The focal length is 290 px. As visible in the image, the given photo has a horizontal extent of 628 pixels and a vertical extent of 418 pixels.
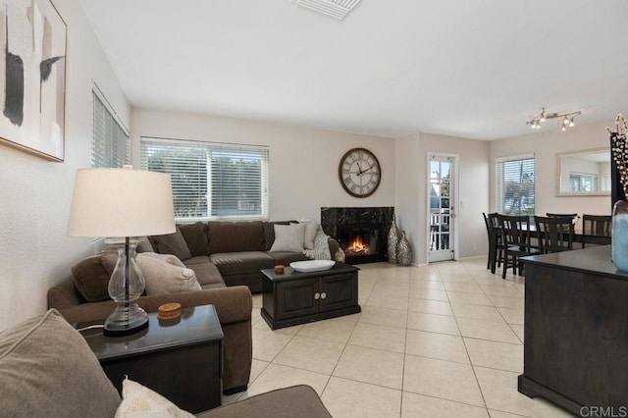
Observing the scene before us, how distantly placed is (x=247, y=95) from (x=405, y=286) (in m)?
3.23

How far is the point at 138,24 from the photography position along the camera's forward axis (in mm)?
2156

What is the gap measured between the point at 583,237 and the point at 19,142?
526 centimetres

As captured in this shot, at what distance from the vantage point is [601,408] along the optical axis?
148 cm

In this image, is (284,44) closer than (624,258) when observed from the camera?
No

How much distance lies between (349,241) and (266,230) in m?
1.79

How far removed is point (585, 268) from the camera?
1.56m

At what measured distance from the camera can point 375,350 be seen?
2316 millimetres

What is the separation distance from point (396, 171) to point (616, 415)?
4765 millimetres

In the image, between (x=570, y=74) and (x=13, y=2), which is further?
(x=570, y=74)

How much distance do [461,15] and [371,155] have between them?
3652mm

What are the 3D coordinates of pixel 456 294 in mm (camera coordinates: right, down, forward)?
(1788, 1075, 3691)

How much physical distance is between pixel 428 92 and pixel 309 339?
2961 millimetres

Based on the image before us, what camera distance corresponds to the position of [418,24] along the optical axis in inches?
83.1

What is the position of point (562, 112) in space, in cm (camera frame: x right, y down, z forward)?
(345, -134, 409)

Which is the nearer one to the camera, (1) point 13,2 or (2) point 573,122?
(1) point 13,2

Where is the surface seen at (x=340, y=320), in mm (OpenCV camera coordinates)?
(256, 1097, 2902)

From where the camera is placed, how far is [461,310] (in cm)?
316

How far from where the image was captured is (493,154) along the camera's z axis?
20.0 feet

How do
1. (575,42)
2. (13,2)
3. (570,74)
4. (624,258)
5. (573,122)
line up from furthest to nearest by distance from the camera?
(573,122) > (570,74) > (575,42) > (624,258) > (13,2)

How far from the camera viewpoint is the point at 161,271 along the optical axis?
5.75 ft

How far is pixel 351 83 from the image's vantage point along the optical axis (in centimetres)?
319

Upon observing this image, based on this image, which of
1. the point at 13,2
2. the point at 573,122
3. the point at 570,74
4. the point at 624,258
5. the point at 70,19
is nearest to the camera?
the point at 13,2
